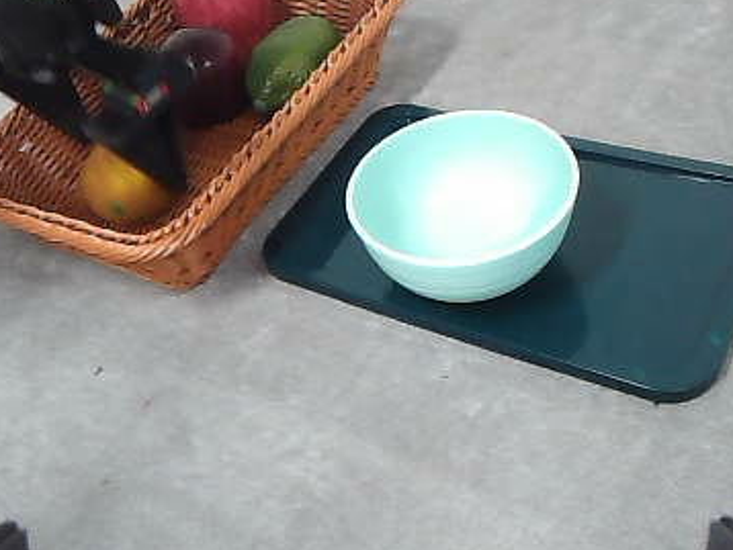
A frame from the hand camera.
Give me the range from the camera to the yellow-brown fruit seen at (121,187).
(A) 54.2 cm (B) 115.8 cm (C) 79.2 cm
(A) 54.2 cm

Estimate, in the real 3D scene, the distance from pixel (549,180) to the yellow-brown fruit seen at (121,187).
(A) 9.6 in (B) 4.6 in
(A) 9.6 in

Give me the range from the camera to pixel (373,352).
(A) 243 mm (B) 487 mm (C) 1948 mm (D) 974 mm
(B) 487 mm

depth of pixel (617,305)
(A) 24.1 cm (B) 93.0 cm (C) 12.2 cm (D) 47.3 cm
(D) 47.3 cm

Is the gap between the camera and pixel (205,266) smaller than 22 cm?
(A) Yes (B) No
(B) No

